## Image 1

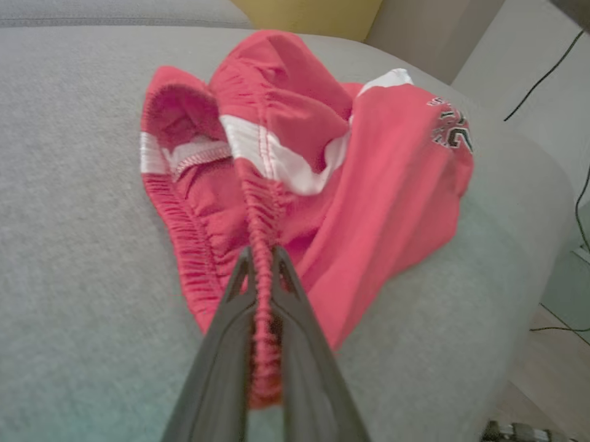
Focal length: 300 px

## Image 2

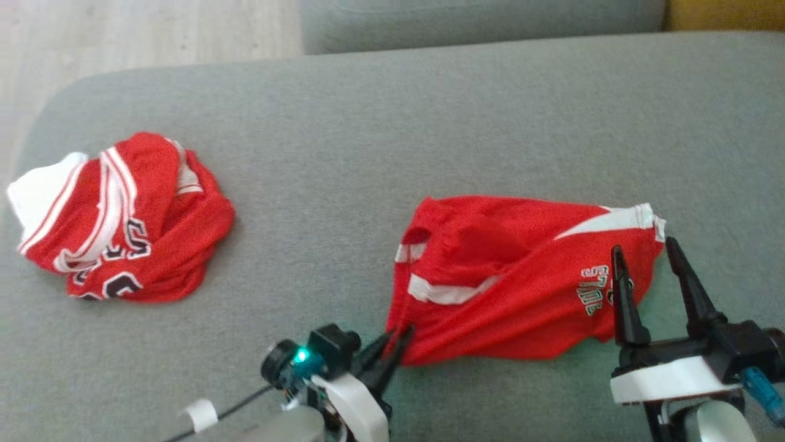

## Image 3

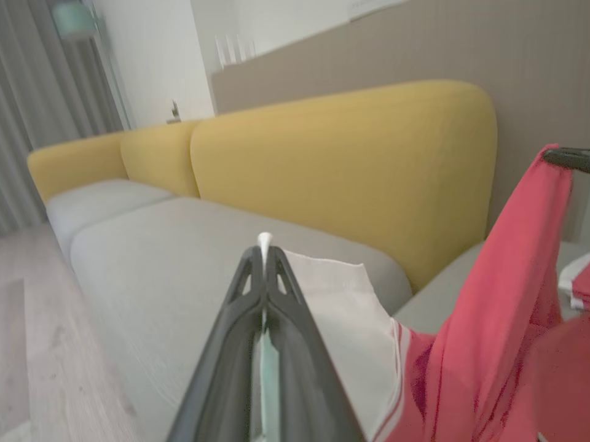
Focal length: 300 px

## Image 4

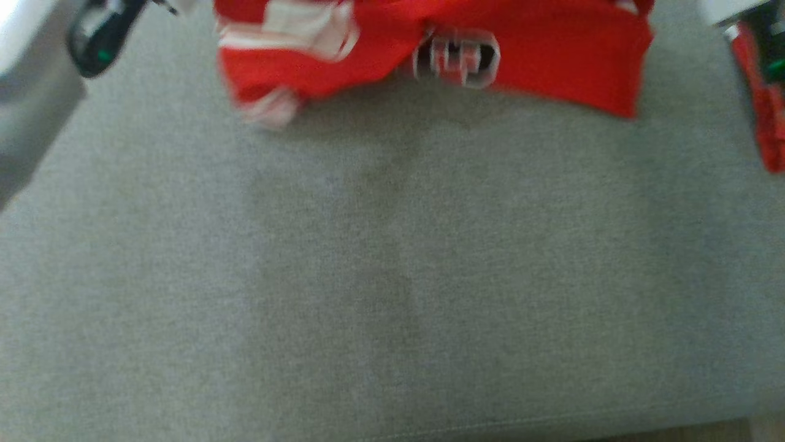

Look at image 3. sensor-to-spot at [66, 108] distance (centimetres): 265
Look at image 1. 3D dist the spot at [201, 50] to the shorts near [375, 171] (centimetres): 23
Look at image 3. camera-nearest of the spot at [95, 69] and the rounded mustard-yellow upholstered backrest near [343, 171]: rounded mustard-yellow upholstered backrest near [343, 171]
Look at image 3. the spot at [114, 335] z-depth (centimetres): 55
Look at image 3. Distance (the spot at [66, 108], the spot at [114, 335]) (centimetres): 307
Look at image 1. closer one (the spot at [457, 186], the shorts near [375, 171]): shorts near [375, 171]
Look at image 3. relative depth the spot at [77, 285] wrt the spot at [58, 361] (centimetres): 49
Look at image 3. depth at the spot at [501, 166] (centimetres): 81
